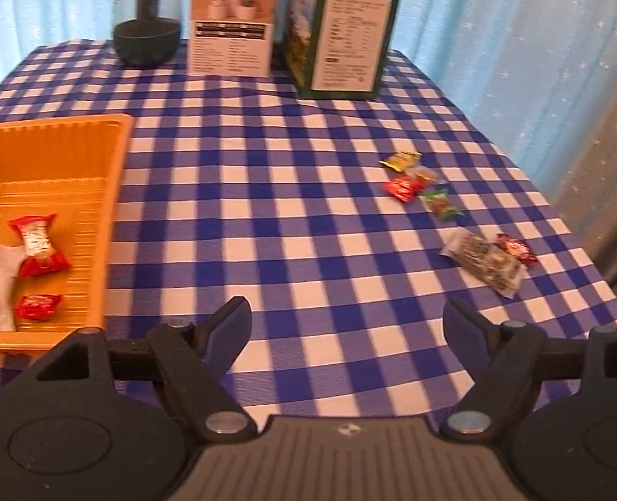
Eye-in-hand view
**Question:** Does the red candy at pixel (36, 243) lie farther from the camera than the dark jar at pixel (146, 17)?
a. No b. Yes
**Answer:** a

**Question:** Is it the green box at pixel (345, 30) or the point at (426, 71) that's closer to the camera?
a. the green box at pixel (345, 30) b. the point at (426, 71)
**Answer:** a

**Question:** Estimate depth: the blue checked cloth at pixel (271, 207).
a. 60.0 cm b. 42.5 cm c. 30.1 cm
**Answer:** b

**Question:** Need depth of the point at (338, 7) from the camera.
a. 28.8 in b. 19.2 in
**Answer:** b

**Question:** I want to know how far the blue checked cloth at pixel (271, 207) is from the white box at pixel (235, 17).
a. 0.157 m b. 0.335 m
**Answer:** b

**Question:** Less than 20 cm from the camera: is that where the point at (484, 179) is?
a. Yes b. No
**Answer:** b

